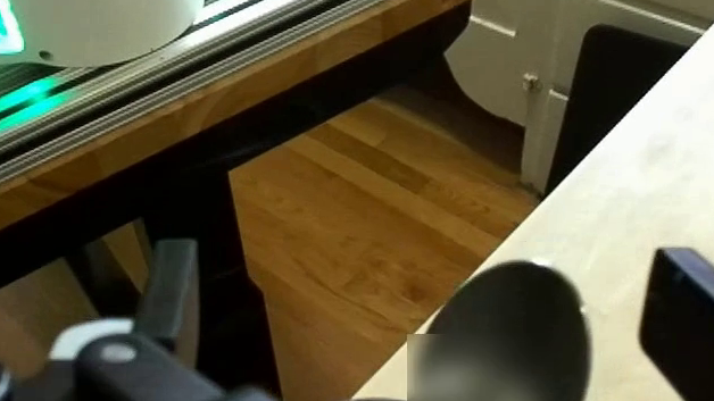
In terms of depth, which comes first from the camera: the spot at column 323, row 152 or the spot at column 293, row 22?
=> the spot at column 293, row 22
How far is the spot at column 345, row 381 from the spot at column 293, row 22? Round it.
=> 1.0 meters
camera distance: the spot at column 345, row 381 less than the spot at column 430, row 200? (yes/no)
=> yes
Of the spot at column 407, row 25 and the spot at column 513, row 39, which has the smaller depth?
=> the spot at column 407, row 25
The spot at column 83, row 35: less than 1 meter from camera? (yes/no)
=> yes
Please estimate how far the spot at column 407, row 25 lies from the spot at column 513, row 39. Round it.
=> 0.9 meters
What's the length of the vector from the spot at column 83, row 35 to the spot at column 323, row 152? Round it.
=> 1.3 meters
